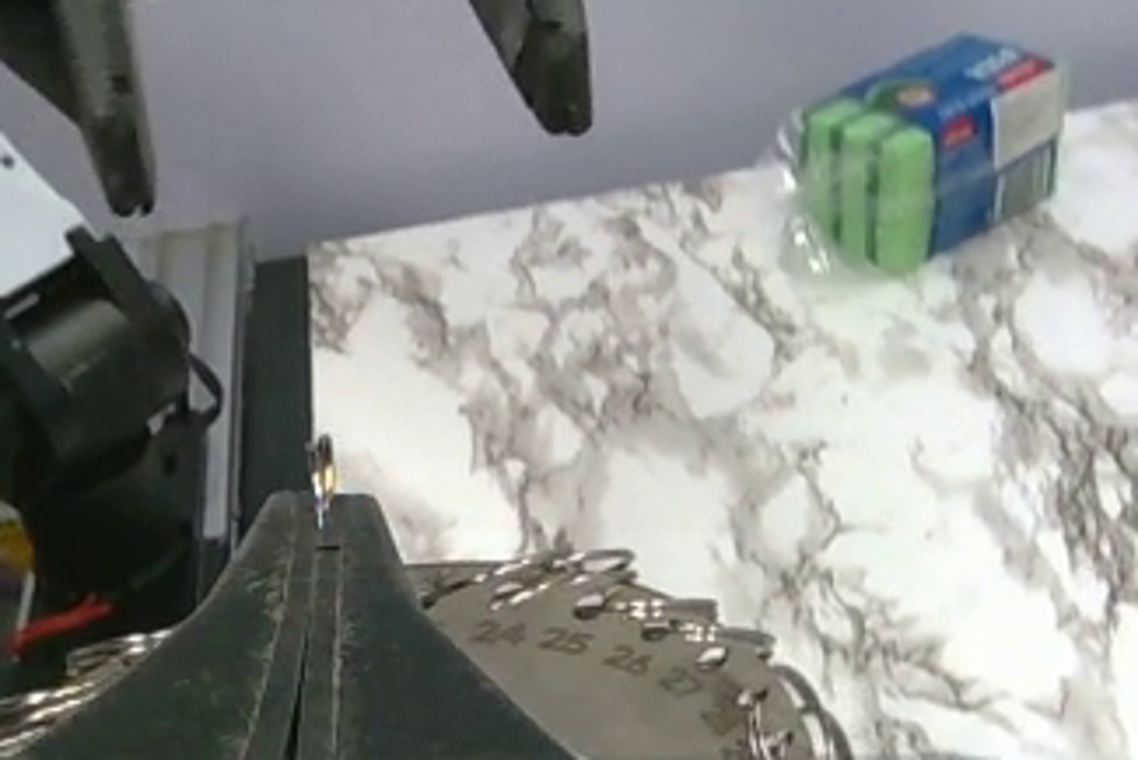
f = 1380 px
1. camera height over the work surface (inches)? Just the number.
15.4
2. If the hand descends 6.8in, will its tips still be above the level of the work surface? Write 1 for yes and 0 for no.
1
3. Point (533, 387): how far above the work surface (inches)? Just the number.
0.0
